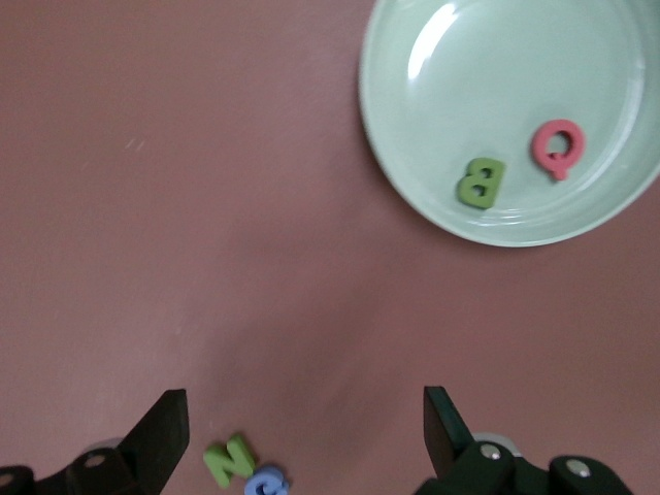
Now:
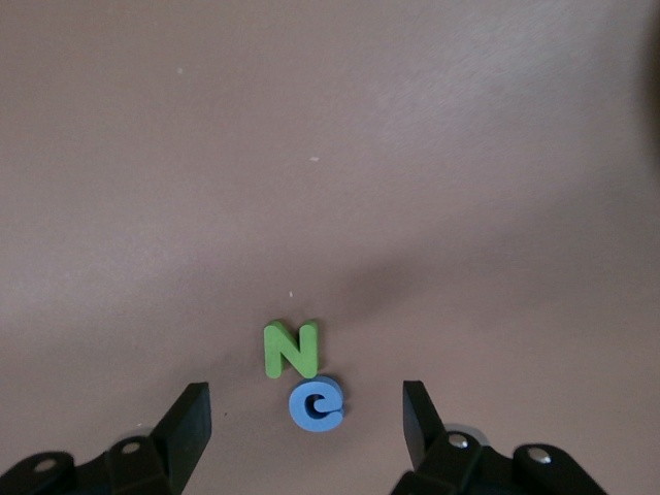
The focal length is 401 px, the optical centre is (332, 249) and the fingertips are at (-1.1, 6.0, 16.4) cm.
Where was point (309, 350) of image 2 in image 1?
[240, 458]
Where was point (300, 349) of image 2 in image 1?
[233, 460]
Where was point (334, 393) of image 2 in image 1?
[273, 479]
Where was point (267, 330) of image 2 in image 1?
[206, 457]
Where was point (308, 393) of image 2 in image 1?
[255, 486]
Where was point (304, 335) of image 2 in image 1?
[231, 449]
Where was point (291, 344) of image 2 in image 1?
[226, 461]
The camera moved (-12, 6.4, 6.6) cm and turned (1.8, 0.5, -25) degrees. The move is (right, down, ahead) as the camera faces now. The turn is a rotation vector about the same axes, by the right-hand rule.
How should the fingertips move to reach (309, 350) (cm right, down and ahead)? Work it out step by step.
In image 1: (240, 458)
Lens distortion: small
Corrected for the turn = (240, 458) rotated by (-1.8, -0.5, 25) degrees = (151, 414)
Parallax in x = 151 - 309 = -158 px
Pixels from centre = 151 - 332 = -181 px
Depth = (focal length * move right - pixels from centre * move ahead) / parallax = (401 * (-12) - (-181) * 6.6) / (-158) = (-4812 - (-1194.6)) / (-158) = -3617.4 / (-158) = 22.9 cm
Right of the camera = (x - centre x) * depth / focal length = (309 - 332) * 22.9 / 401 = -1.3 cm
Down from the camera = (y - centre y) * depth / focal length = (350 - 249) * 22.9 / 401 = 5.8 cm
Offset = (right, down, depth) - fingertips = (-1.3, 5.8, 22.9) - (-1.1, 6.0, 16.4) = (-0.2, -0.2, 6.5) cm
Would the fingertips close on that exact spot? no
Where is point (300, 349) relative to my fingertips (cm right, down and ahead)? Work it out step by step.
In image 1: (233, 460)
Lens distortion: small
Corrected for the turn = (233, 460) rotated by (-1.8, -0.5, 25) degrees = (144, 413)
Parallax in x = 144 - 300 = -156 px
Pixels from centre = 144 - 332 = -188 px
Depth = (focal length * move right - pixels from centre * move ahead) / parallax = (401 * (-12) - (-188) * 6.6) / (-156) = (-4812 - (-1240.8)) / (-156) = -3571.2 / (-156) = 22.9 cm
Right of the camera = (x - centre x) * depth / focal length = (300 - 332) * 22.9 / 401 = -1.8 cm
Down from the camera = (y - centre y) * depth / focal length = (349 - 249) * 22.9 / 401 = 5.7 cm
Offset = (right, down, depth) - fingertips = (-1.8, 5.7, 22.9) - (-1.1, 6.0, 16.4) = (-0.7, -0.3, 6.5) cm
Would the fingertips close on that exact spot? no
